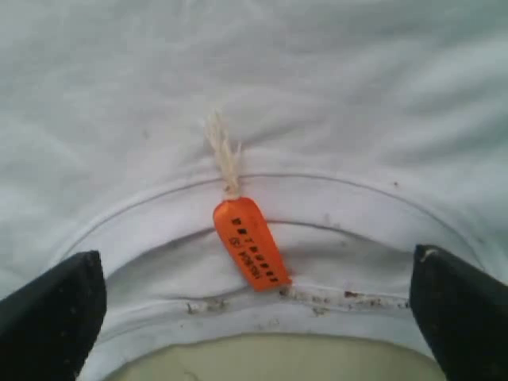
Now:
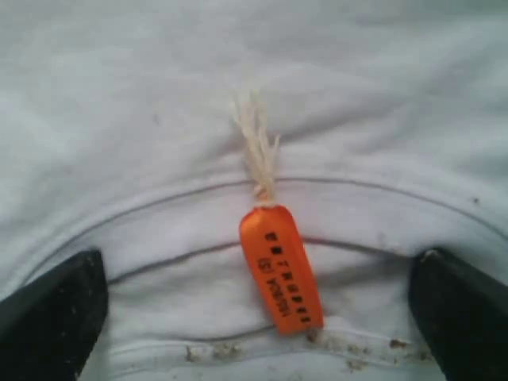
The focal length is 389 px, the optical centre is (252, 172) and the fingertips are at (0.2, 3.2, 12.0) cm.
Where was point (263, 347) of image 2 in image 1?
[245, 301]
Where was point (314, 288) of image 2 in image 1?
[279, 256]
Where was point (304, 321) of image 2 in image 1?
[273, 281]
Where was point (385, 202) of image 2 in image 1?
[328, 189]
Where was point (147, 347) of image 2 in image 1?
[156, 305]
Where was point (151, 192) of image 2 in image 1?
[148, 190]
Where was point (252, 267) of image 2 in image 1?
[226, 244]
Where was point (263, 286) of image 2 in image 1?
[236, 258]
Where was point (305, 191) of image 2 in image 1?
[267, 184]
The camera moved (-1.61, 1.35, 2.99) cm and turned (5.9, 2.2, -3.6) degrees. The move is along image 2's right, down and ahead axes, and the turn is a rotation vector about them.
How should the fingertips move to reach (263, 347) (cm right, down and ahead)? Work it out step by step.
In image 1: (245, 301)
Lens distortion: small
With the camera's turn undone = (245, 301) rotated by (-5.9, -2.2, 3.6) degrees = (220, 346)
Shift in x = 220 - 263 = -43 px
Pixels from centre = 220 - 252 = -32 px
Depth = (focal length * move right - pixels from centre * move ahead) / shift = (389 * (-1.61) - (-32) * 2.99) / (-43) = (-626.29 - (-95.68)) / (-43) = -530.61 / (-43) = 12.3 cm
Right of the camera = (x - centre x) * depth / focal length = (263 - 252) * 12.3 / 389 = 0.3 cm
Down from the camera = (y - centre y) * depth / focal length = (347 - 172) * 12.3 / 389 = 5.5 cm
Offset = (right, down, depth) - fingertips = (0.3, 5.5, 12.3) - (0.2, 3.2, 12.0) = (0.1, 2.3, 0.3) cm
If I closed now, would that point be between the fingertips? no
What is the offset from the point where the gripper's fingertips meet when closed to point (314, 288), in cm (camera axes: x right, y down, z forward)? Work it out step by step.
In image 1: (279, 256)
Lens distortion: small
With the camera's turn undone = (279, 256) rotated by (-5.9, -2.2, 3.6) degrees = (258, 300)
Shift in x = 258 - 314 = -56 px
Pixels from centre = 258 - 252 = 6 px
Depth = (focal length * move right - pixels from centre * move ahead) / shift = (389 * (-1.61) - 6 * 2.99) / (-56) = (-626.29 - 17.94) / (-56) = -644.23 / (-56) = 11.5 cm
Right of the camera = (x - centre x) * depth / focal length = (314 - 252) * 11.5 / 389 = 1.8 cm
Down from the camera = (y - centre y) * depth / focal length = (288 - 172) * 11.5 / 389 = 3.4 cm
Offset = (right, down, depth) - fingertips = (1.8, 3.4, 11.5) - (0.2, 3.2, 12.0) = (1.6, 0.2, -0.5) cm
If I closed now, would that point be between the fingertips? yes
